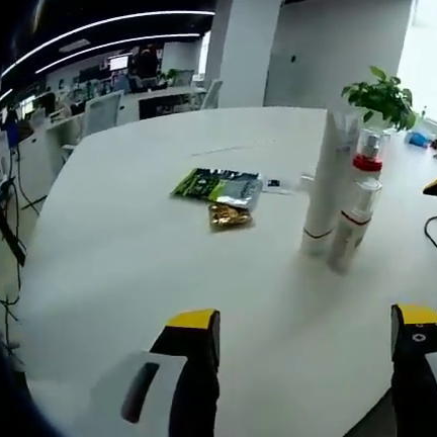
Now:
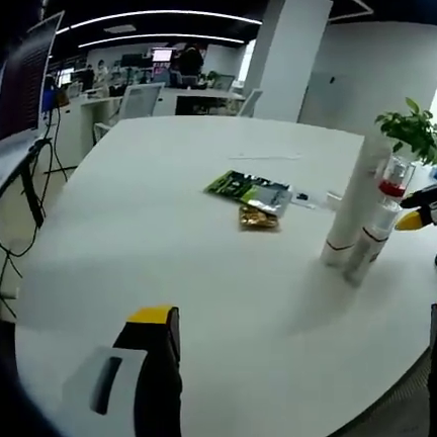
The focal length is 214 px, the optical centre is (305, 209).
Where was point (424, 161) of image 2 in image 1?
[397, 127]
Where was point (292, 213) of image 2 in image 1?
[265, 203]
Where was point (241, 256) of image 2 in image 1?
[216, 261]
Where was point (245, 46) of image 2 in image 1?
[201, 38]
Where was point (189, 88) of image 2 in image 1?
[150, 90]
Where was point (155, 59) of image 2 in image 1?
[112, 68]
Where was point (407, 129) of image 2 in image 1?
[375, 98]
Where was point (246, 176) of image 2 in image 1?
[212, 171]
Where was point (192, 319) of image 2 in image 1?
hidden
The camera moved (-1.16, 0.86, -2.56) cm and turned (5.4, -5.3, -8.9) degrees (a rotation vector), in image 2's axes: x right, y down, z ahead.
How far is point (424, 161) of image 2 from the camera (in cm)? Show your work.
Same point in image 1: (397, 127)
Lens distortion: too large to triangulate
Depth by eye ≈ 100.7 cm
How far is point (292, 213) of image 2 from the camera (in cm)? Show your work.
Same point in image 1: (265, 203)
Lens distortion: small
Corrected for the turn = (265, 203) rotated by (-5.4, 5.3, 8.9) degrees = (285, 219)
Disparity in x = 285 - 292 = -7 px, too small to triangulate
Depth by eye ≈ 38.9 cm
